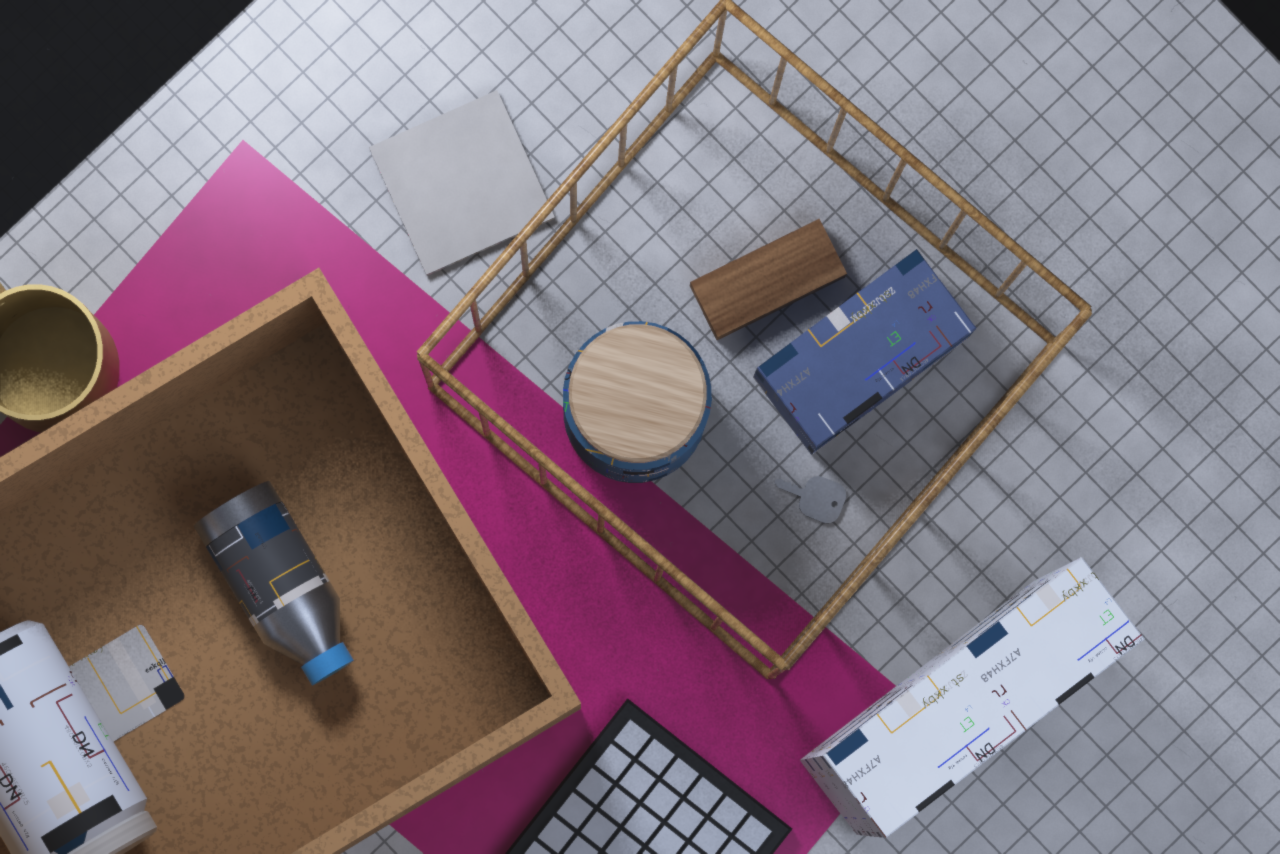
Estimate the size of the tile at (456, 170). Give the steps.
Real span ≈ 8.8 cm
Endpoints: (433, 118), (490, 246)
Apparent span = √((490 − 433)² + (246 − 118)²) = 140 px
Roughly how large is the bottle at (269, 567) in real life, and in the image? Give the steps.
Real span ≈ 12.3 cm
Endpoints: (230, 501), (333, 673)
Apparent span = √((333 − 230)² + (673 − 501)²) = 200 px
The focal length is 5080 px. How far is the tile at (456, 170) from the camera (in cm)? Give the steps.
Distance = focal length × real span ÷ apparent span = 5080 × 8.8 ÷ 140 = 319.3 cm
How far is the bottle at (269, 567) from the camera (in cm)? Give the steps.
Distance = focal length × real span ÷ apparent span = 5080 × 12.3 ÷ 200 = 312.4 cm
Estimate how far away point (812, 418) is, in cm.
309.4
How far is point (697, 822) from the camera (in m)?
3.130
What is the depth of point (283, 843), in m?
3.139
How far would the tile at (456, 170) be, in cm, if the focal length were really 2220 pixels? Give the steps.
Distance = focal length × real span ÷ apparent span = 2220 × 8.8 ÷ 140 = 139.5 cm
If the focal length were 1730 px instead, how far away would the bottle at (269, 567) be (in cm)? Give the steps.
Distance = focal length × real span ÷ apparent span = 1730 × 12.3 ÷ 200 = 106.4 cm
